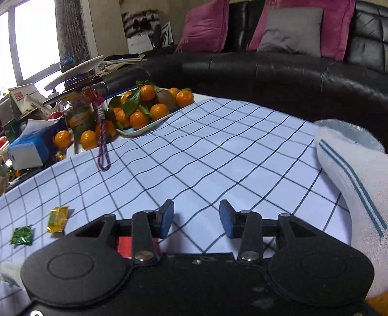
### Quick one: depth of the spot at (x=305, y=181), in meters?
0.172 m.

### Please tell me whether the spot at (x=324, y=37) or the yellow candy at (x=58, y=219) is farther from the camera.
The spot at (x=324, y=37) is farther.

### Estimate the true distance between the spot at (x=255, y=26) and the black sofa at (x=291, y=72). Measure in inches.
38.0 in

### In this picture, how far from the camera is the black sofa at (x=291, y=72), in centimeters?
Somewhere near 49.7 cm.

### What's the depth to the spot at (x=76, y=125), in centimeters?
The spot at (x=76, y=125) sits about 32.8 cm away.

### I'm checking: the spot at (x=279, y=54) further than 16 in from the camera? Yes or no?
yes

